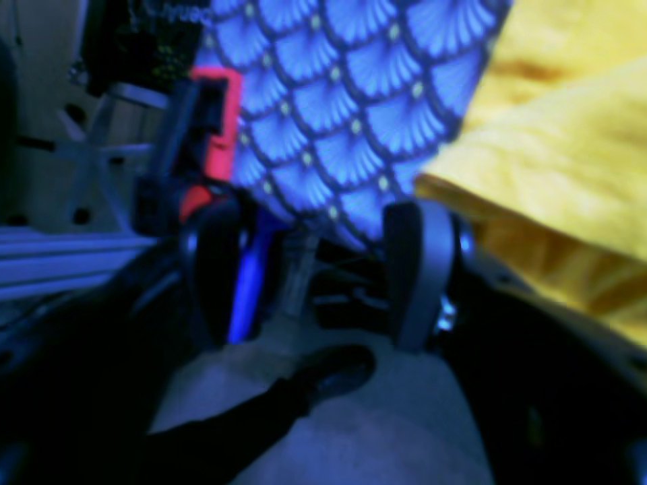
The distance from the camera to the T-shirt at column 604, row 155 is 0.115 meters.
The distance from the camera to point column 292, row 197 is 0.174 meters.
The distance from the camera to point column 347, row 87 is 0.162 meters.
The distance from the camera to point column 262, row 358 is 1.134 meters.
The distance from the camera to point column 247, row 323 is 0.251 meters.
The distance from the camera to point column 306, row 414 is 0.957 meters.
